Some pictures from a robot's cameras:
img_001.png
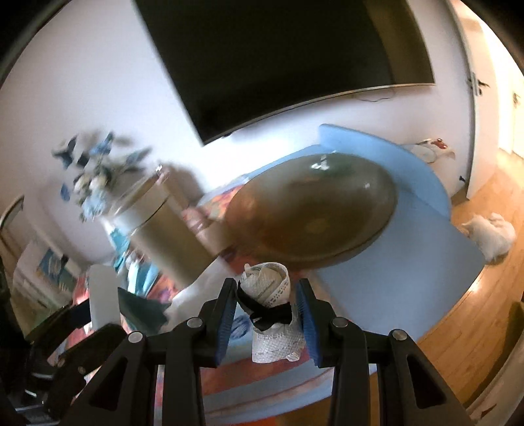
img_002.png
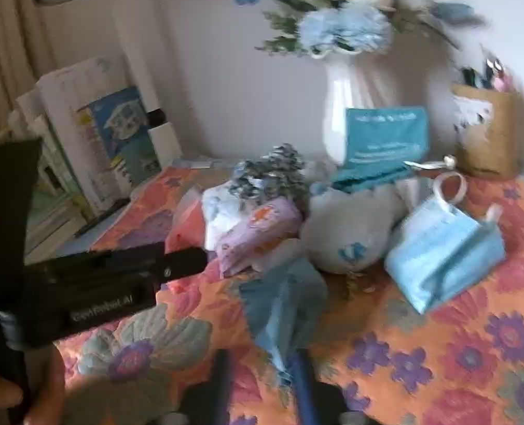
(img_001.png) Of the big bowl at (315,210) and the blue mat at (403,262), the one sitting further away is the big bowl.
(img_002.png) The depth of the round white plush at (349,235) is 21 cm.
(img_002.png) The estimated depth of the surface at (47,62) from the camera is 64 cm.
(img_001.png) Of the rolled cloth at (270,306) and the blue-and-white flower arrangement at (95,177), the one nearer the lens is the rolled cloth.
